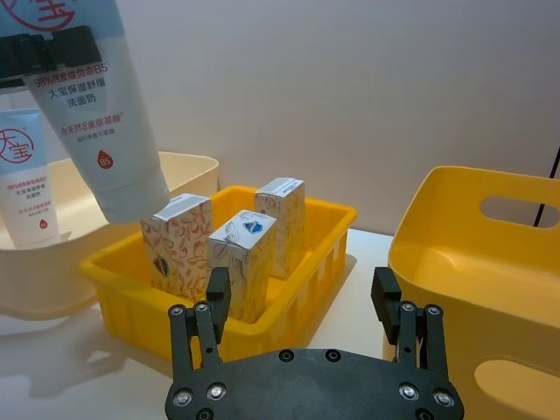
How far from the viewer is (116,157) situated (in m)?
0.223

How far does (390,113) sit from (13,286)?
454mm

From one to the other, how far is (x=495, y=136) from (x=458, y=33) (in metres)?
0.128

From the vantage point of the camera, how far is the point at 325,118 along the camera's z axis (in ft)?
1.594

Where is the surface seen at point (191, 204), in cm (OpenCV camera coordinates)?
(-8.5, -0.5, 32.4)

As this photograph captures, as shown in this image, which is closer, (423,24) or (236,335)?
(236,335)

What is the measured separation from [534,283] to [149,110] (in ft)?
2.042

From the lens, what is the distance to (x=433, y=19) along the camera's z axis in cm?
39.5

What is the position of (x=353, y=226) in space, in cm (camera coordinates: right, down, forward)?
(11.0, 2.5, 53.1)

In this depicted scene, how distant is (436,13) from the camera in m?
0.392

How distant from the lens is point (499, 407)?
19.3cm

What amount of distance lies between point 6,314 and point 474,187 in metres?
0.521

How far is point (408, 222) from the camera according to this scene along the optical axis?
0.300 m

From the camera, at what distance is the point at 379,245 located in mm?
476

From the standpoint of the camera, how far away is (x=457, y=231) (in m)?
0.436

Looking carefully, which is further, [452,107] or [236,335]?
[452,107]

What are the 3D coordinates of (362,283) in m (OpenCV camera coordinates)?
(0.092, 0.085, 0.392)

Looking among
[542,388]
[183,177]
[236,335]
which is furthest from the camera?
[183,177]

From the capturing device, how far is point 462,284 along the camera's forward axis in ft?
1.297

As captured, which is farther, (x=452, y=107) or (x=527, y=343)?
(x=452, y=107)

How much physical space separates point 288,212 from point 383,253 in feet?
0.559

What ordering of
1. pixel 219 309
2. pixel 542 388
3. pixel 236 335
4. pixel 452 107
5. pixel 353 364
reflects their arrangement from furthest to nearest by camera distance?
pixel 452 107 > pixel 542 388 > pixel 236 335 > pixel 219 309 > pixel 353 364

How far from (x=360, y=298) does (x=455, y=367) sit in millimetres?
177
